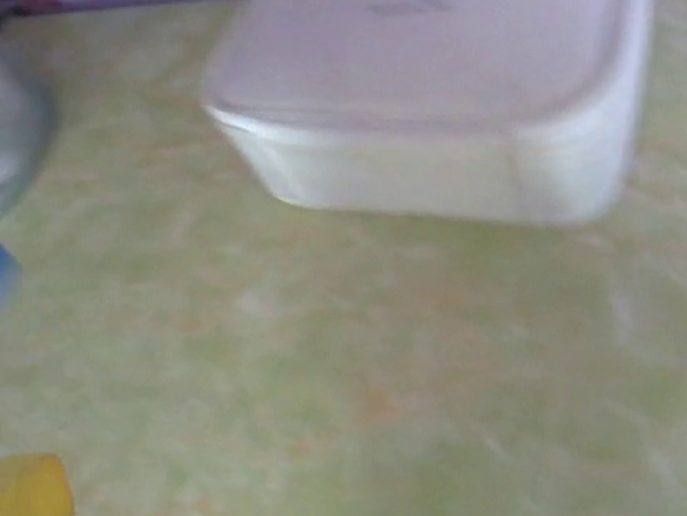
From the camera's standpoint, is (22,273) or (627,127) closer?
(627,127)

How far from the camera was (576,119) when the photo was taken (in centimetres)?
30.7

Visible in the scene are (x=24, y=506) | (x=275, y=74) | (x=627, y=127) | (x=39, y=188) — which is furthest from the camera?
(x=39, y=188)

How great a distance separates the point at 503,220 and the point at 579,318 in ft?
0.25

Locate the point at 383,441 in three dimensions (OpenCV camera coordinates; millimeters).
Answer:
(22, 100, 356)

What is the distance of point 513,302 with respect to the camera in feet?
1.21

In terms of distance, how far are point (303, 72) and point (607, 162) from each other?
185mm

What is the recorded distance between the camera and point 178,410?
0.41 meters

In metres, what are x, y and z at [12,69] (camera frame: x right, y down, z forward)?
(-0.287, -0.164, 0.566)

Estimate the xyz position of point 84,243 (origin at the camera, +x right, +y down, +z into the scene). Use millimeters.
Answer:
(-204, -12, 520)

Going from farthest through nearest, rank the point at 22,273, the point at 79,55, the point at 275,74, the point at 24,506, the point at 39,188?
the point at 79,55
the point at 39,188
the point at 22,273
the point at 275,74
the point at 24,506

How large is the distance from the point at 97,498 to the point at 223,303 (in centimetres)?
13.8

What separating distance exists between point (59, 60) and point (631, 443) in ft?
2.10

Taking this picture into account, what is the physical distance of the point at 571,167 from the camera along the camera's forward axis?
33.1 cm

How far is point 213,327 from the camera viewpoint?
43.5 cm

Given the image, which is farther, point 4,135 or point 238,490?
point 4,135

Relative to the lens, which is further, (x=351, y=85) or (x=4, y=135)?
(x=4, y=135)

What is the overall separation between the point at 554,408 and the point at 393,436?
0.09 metres

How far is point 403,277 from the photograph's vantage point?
402 mm

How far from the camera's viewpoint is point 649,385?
32.0 cm

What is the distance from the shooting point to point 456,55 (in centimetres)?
35.2

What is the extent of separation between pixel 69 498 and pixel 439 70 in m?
0.30

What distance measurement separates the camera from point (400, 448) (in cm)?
35.2
